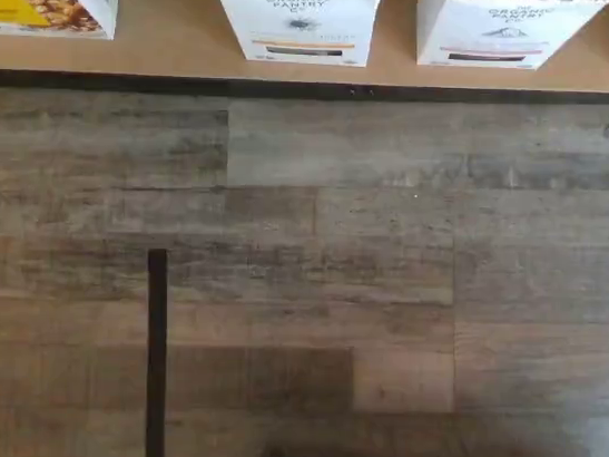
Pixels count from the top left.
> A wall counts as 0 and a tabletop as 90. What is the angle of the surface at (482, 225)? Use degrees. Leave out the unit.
90
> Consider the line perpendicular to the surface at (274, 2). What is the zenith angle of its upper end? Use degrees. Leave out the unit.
89
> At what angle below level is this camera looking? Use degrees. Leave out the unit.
86
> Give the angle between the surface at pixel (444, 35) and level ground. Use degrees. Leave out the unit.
87
